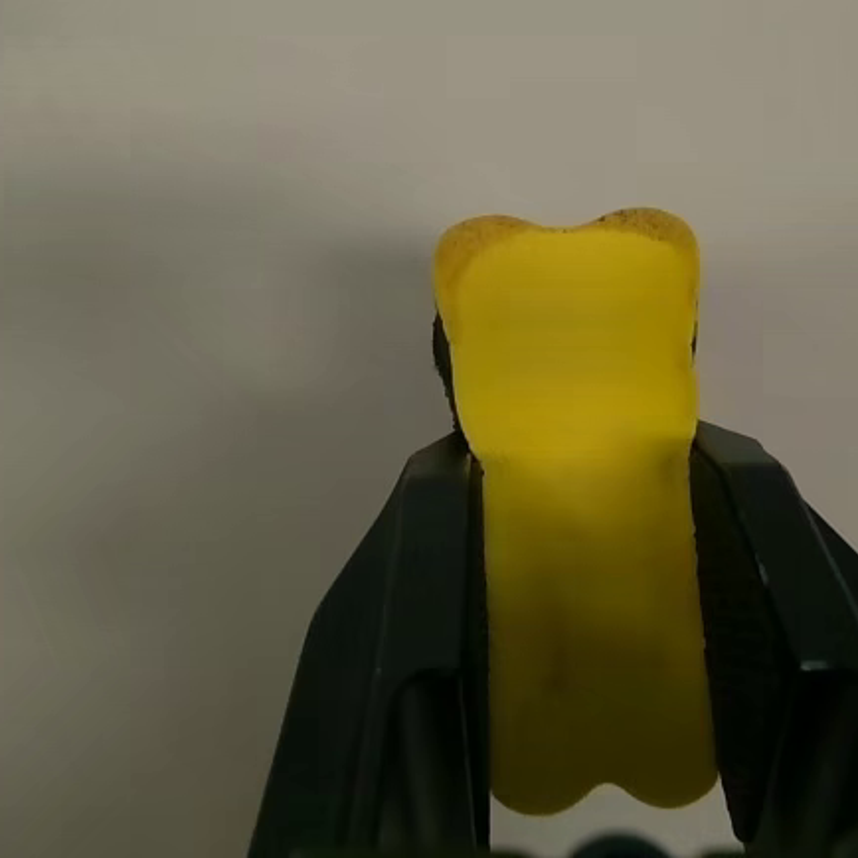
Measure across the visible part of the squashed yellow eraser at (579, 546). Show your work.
True size: about 6.0 cm
Edge pixels: (564, 228), (592, 786)
Size in pixels = sqrt((592 - 564)^2 + (786 - 228)^2) = 559 px
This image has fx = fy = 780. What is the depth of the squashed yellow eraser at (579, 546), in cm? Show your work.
Depth = focal length * true size / size in pixels = 780 * 6.0 / 559 = 8.4 cm
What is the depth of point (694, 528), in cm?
8.4
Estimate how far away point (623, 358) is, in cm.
8.7
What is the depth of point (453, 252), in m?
0.09
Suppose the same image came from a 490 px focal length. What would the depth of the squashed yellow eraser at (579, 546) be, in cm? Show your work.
Depth = focal length * true size / size in pixels = 490 * 6.0 / 559 = 5.3 cm
